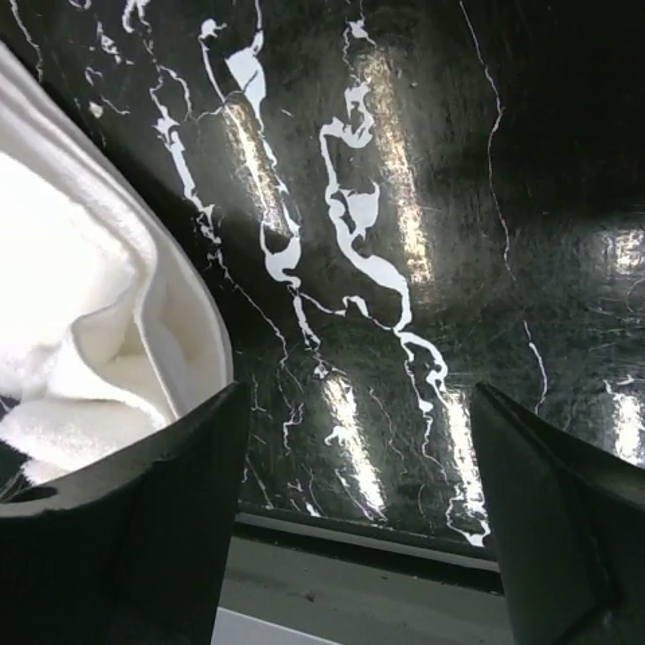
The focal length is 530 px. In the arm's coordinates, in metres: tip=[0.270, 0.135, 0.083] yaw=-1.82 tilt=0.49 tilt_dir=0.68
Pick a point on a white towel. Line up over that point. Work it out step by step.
White towel: at (35, 238)
Spot straight below the gripper: (434, 281)
Error right in the image ≈ -0.194 m
Error up in the image ≈ -0.004 m
Image right, in the arm's axes = (cos(yaw), sin(yaw)) = (cos(-1.82), sin(-1.82)) = (-0.247, -0.969)
Image up, in the arm's axes = (-sin(yaw), cos(yaw)) = (0.969, -0.247)
Move = error right × image right + error up × image up = -0.194 × (-0.247, -0.969) + (-0.004) × (0.969, -0.247) = (0.044, 0.189) m
New position = tip + move = (0.270, 0.135) + (0.044, 0.189) = (0.314, 0.324) m
Distance to move = √(0.044² + 0.189²) = 0.194 m
Lined up before moving (within 0.02 m)? 0.194 ≥ 0.02, so no
